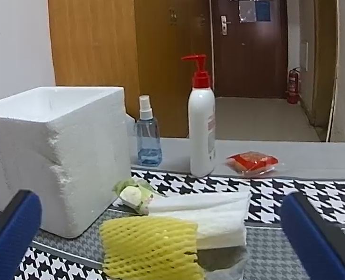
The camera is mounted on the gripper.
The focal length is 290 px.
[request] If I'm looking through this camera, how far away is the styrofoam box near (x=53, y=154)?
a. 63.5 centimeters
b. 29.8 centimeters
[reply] b.
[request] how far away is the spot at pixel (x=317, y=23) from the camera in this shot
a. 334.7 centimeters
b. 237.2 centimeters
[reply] b.
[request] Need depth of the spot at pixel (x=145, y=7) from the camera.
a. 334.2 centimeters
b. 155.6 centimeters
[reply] b.
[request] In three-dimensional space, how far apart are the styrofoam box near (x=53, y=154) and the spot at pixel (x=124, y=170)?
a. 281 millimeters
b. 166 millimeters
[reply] b.
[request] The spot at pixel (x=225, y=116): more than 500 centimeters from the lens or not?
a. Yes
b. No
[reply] b.
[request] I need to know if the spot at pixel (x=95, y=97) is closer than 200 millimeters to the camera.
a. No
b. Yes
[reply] a.
